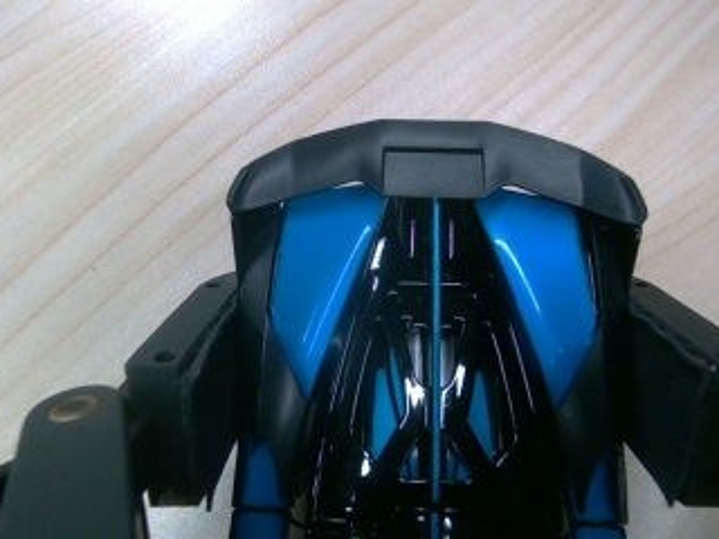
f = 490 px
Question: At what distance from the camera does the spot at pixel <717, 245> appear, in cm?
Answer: about 11.1 cm

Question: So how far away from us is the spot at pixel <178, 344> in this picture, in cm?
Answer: about 6.9 cm

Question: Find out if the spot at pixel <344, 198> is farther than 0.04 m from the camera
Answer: yes

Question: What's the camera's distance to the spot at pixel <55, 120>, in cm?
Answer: about 13.0 cm

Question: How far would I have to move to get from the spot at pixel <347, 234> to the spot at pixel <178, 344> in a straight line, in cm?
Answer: about 2.9 cm

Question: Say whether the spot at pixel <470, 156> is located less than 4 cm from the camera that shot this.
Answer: no

